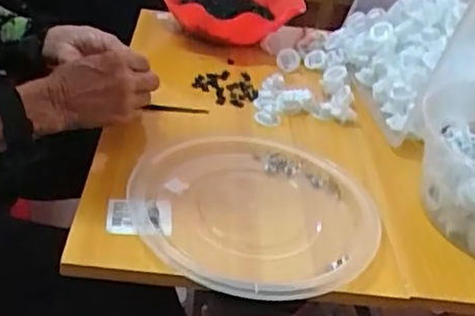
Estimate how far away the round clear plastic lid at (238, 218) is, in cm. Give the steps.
Edge pixels: (126, 184), (378, 248)
Real size ≈ 25.5 cm
Size in pixels = √((378 − 126)² + (248 − 184)²) = 260 px
Focal length ≈ 640 px
Distance from the camera = focal length × real size / size in pixels = 640 × 25.5 / 260 = 62.8 cm
